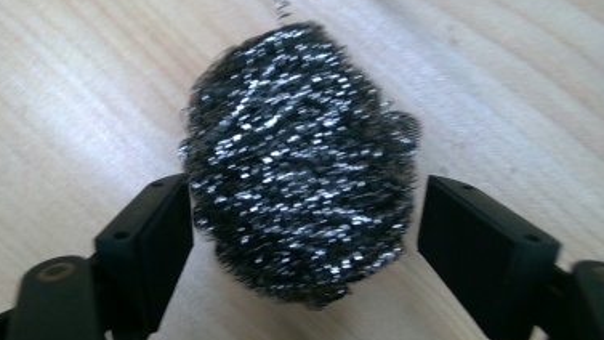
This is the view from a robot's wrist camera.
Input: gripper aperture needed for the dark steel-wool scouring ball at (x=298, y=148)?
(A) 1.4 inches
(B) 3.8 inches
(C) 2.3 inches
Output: C
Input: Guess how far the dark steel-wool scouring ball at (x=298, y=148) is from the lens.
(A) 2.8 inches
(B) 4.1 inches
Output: A
